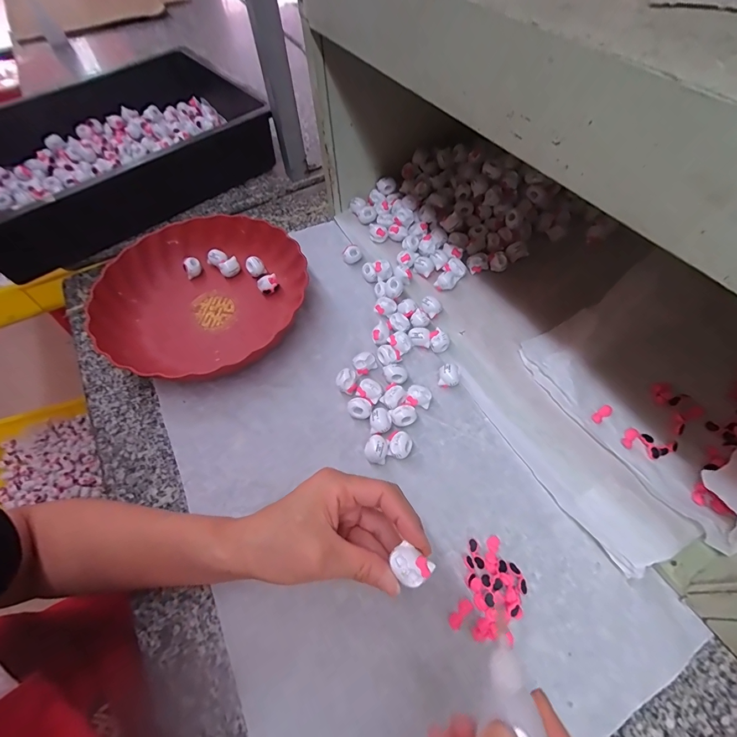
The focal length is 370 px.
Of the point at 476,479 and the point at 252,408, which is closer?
the point at 476,479

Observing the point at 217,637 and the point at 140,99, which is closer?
the point at 217,637

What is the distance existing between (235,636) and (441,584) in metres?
0.171

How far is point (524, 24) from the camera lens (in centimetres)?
18.7

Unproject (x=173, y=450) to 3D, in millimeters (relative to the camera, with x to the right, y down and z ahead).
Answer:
(-198, 84, 375)

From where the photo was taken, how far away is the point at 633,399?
0.363m

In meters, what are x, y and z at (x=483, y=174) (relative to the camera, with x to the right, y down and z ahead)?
(0.151, -0.256, 0.485)

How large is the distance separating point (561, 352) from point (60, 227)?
622 mm

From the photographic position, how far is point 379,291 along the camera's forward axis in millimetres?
456

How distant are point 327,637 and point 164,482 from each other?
0.206m

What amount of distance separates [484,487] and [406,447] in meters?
0.080

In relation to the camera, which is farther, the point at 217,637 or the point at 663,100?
the point at 217,637

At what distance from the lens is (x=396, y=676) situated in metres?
0.278

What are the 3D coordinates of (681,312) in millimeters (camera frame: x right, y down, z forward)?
(334, -59, 394)

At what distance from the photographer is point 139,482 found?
36.0cm

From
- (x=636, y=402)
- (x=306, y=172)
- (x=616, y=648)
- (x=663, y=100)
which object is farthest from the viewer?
(x=306, y=172)

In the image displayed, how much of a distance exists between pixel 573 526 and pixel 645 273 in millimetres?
281

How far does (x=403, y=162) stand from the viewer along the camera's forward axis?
0.522m

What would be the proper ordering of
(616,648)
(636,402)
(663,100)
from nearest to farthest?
(663,100)
(616,648)
(636,402)

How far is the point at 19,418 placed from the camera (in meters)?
1.039

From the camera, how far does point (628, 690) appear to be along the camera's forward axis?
26.7 centimetres

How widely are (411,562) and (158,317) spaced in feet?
1.362

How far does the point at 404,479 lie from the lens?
350mm
